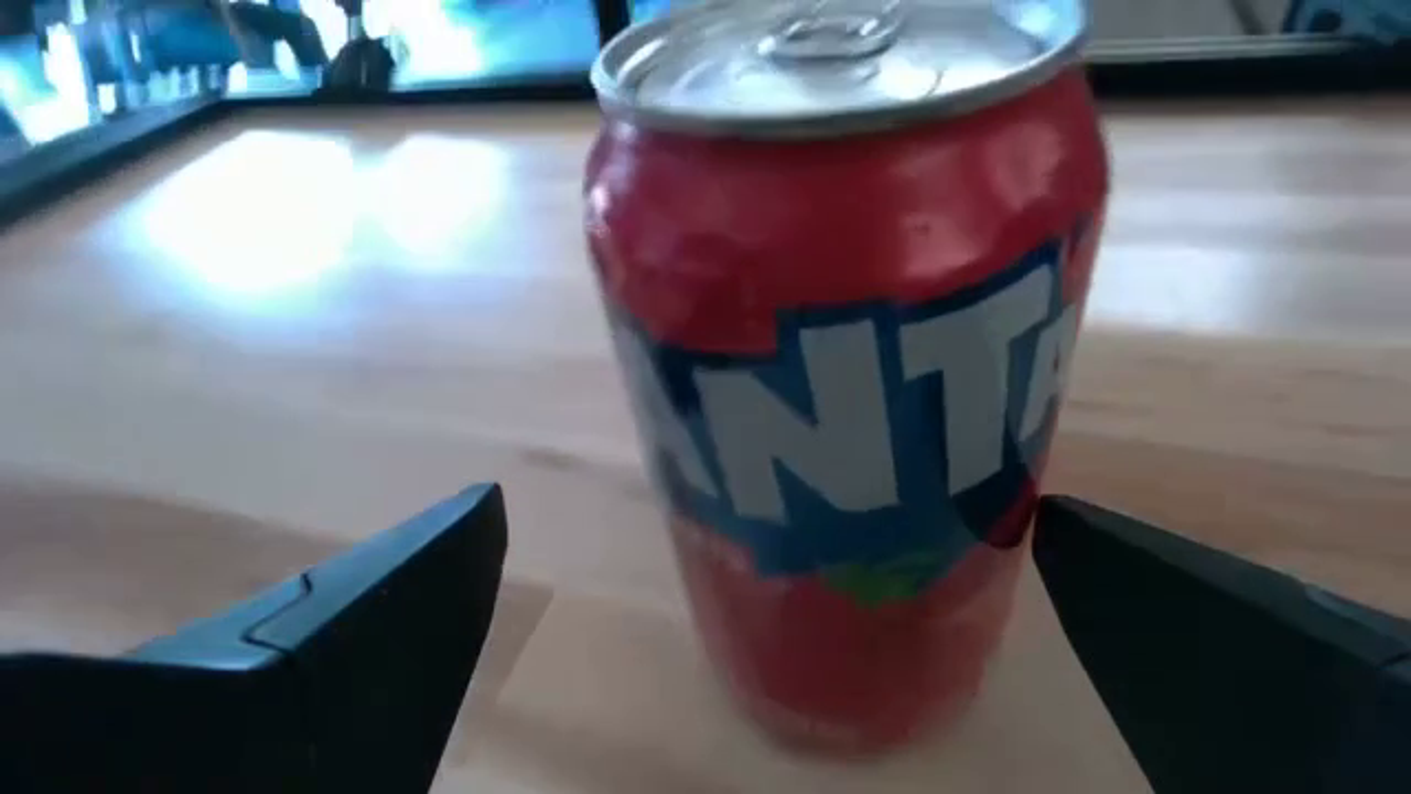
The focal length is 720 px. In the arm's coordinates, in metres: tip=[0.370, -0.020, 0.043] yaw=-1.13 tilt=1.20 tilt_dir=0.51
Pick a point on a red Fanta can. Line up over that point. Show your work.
Red Fanta can: at (845, 188)
Spot straight below the gripper: (787, 521)
Error right in the image ≈ 0.012 m
Error up in the image ≈ -0.001 m
Image right, in the arm's axes = (cos(yaw), sin(yaw)) = (cos(-1.13), sin(-1.13)) = (0.427, -0.904)
Image up, in the arm's axes = (-sin(yaw), cos(yaw)) = (0.904, 0.427)
Move = error right × image right + error up × image up = 0.012 × (0.427, -0.904) + (-0.001) × (0.904, 0.427) = (0.004, -0.011) m
New position = tip + move = (0.370, -0.020) + (0.004, -0.011) = (0.374, -0.031) m
Length of the move = √(0.004² + (-0.011)²) = 0.012 m
Lined up to begin with (within 0.02 m)? 0.012 < 0.02, so yes
